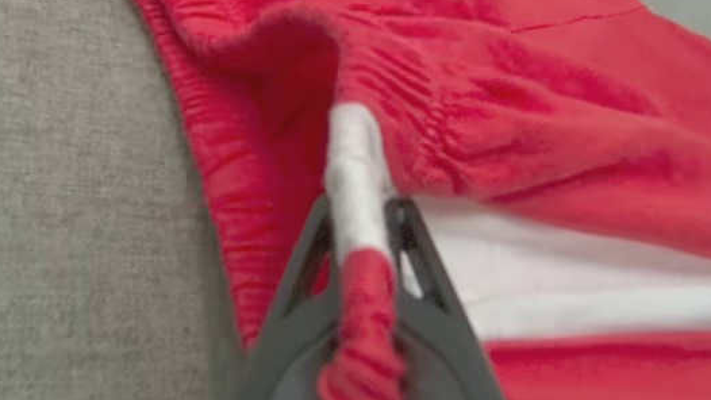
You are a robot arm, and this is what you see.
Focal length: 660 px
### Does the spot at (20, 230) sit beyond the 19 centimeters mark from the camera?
no

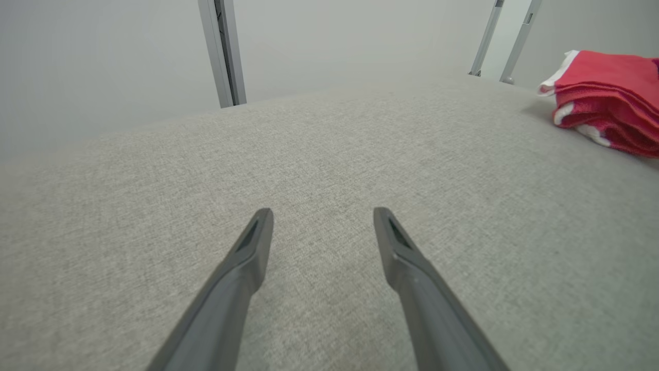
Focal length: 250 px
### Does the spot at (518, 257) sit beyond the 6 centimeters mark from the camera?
yes

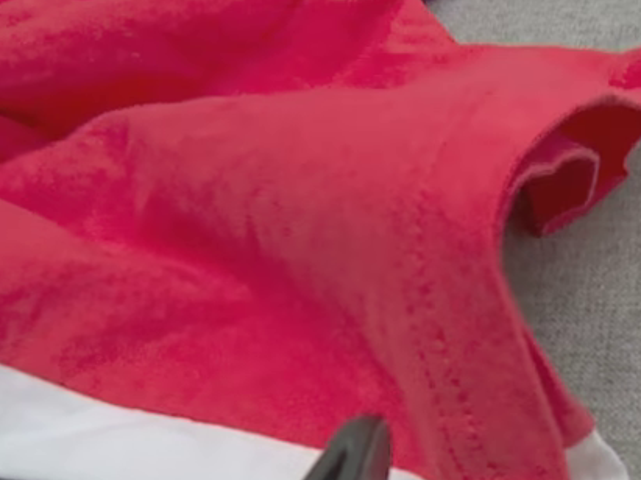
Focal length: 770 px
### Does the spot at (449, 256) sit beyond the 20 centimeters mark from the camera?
no

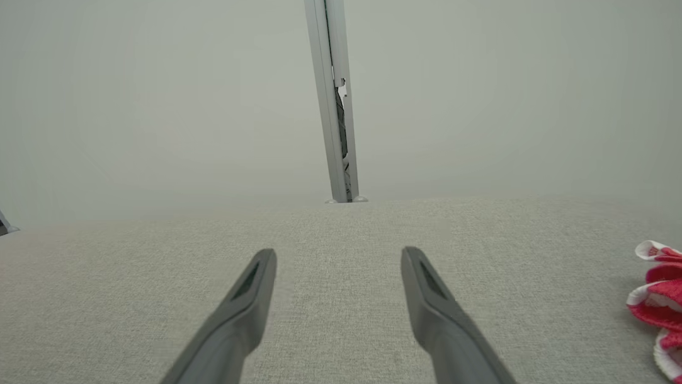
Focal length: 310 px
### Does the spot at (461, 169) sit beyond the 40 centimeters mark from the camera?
yes

